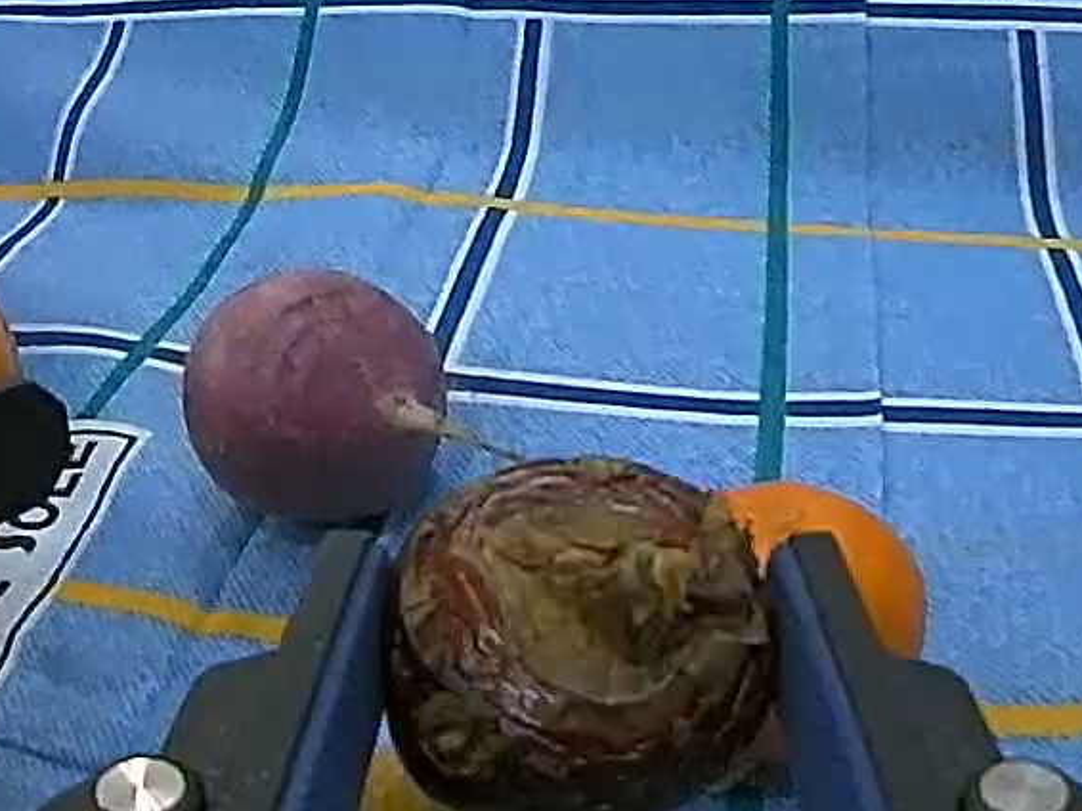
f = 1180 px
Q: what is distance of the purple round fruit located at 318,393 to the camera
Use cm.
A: Roughly 20.8 cm.
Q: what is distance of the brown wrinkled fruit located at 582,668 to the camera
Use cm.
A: Roughly 10.3 cm.
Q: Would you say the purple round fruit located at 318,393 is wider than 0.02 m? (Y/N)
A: Y
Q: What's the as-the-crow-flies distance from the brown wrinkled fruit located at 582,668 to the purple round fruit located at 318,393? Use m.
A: Looks like 0.115 m.
